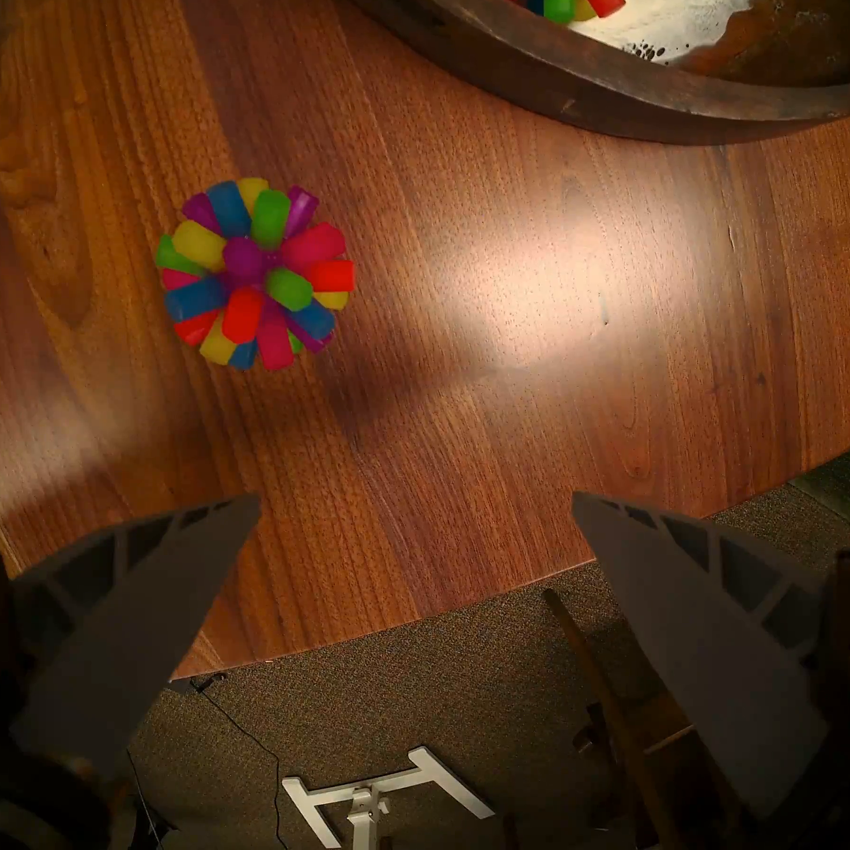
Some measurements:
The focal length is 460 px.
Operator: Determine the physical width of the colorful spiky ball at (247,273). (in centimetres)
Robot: 6.6
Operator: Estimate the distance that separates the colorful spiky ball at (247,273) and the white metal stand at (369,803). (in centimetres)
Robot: 163.7
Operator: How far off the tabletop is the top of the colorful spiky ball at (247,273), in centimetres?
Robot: 6.7
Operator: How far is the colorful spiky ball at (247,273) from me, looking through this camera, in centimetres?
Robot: 15.2
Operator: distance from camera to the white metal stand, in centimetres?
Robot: 115.9
